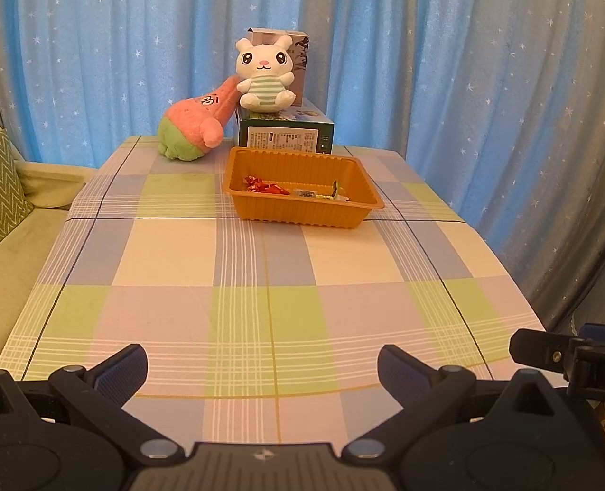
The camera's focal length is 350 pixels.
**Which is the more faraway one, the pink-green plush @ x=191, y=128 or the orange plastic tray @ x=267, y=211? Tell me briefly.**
I'd go with the pink-green plush.

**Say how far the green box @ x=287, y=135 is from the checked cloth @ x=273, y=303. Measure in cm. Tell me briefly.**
Roughly 40.3 centimetres in a straight line.

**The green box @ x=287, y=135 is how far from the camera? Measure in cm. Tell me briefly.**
Somewhere near 72.2 centimetres.

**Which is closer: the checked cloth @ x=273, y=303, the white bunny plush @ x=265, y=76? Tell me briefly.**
The checked cloth is the nearer one.

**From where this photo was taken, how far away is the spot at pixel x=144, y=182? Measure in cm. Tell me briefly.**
67.2 centimetres from the camera.

